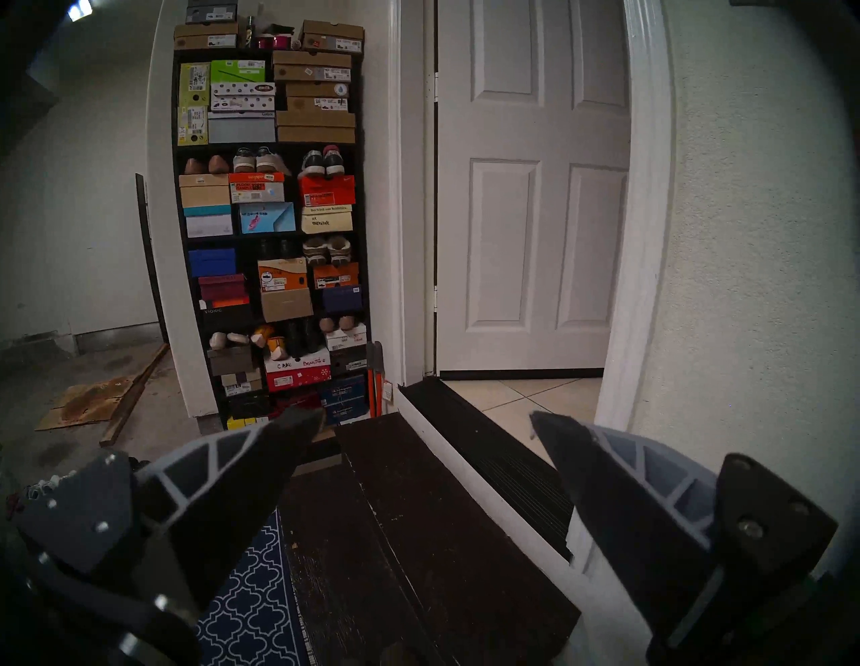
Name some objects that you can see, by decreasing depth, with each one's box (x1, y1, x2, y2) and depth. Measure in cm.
- wooden plank: [99, 343, 169, 447]; 192.2 cm
- shoe box: [326, 323, 367, 351]; 149.1 cm
- shoe box: [313, 262, 359, 289]; 138.8 cm
- shoe: [327, 235, 351, 267]; 135.9 cm
- shoe: [303, 236, 328, 267]; 132.4 cm
- shoe box: [301, 204, 353, 234]; 128.1 cm
- shoe box: [299, 175, 355, 207]; 123.6 cm
- shoe box: [239, 202, 296, 234]; 122.6 cm
- shoe: [323, 145, 345, 177]; 119.7 cm
- shoe: [298, 150, 326, 180]; 117.5 cm
- shoe box: [228, 172, 285, 203]; 113.9 cm
- shoe: [256, 146, 291, 175]; 113.1 cm
- shoe: [233, 147, 256, 173]; 110.3 cm
- shoe: [208, 155, 230, 174]; 108.8 cm
- shoe box: [301, 20, 364, 54]; 106.5 cm
- shoe: [184, 158, 207, 175]; 105.8 cm
- white door: [437, 0, 630, 371]; 102.4 cm
- blue patterned rug: [197, 510, 309, 666]; 80.9 cm
- black door mat: [401, 377, 573, 560]; 76.8 cm
- wooden plank: [336, 414, 579, 664]; 62.9 cm

